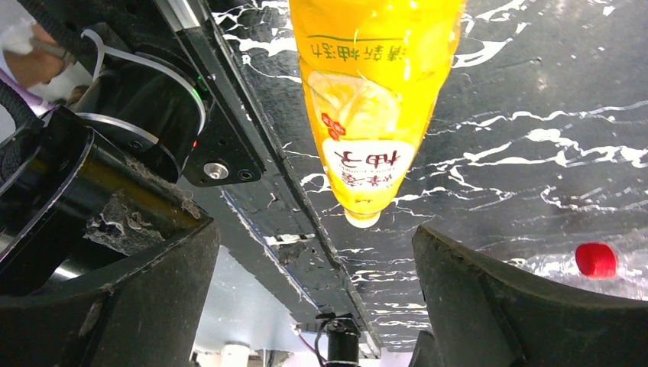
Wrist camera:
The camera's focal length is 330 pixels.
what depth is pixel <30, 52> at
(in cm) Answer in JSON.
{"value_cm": 20.0}

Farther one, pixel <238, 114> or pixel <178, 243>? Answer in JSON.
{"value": "pixel <238, 114>"}

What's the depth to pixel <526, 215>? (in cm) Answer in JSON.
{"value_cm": 30.8}

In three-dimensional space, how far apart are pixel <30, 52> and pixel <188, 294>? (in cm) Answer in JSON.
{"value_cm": 19.6}

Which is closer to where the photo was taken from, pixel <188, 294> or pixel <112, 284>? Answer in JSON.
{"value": "pixel <112, 284>"}

